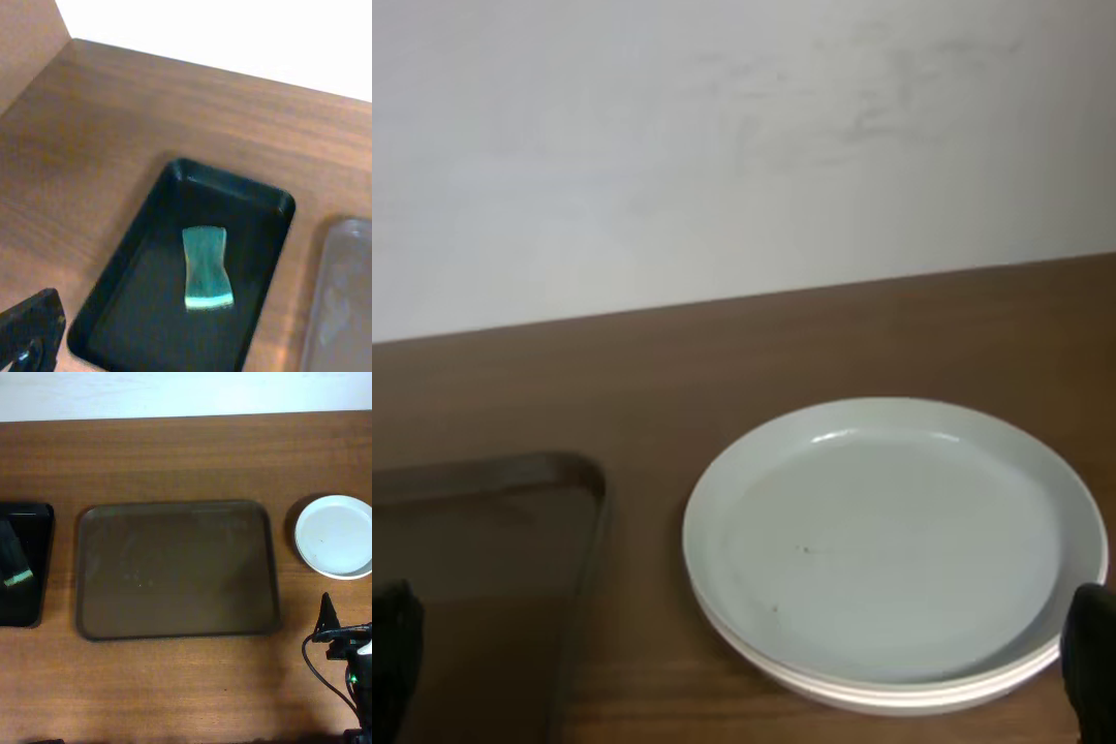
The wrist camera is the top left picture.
What's the green sponge seen at (207, 269)'s width? I need it in m.
=> 0.048 m.
real length of the green sponge seen at (207, 269)? I need it in m.
=> 0.100 m.
